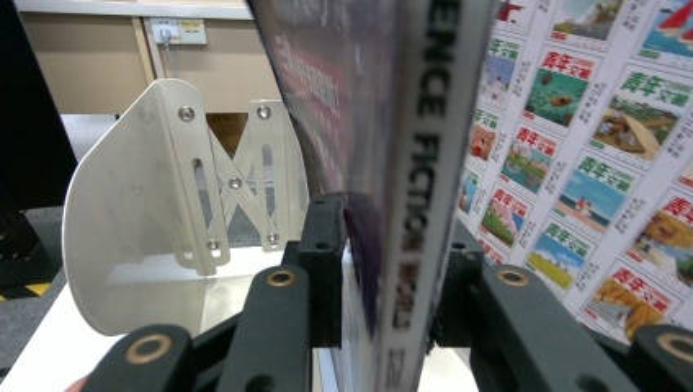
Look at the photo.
pixel (x=440, y=353) camera range: 0.26 metres
pixel (x=205, y=178)/pixel (x=35, y=62) farther from lens: pixel (x=35, y=62)
closer: pixel (x=242, y=302) or pixel (x=38, y=280): pixel (x=242, y=302)
pixel (x=44, y=286) camera distance: 1.07 metres
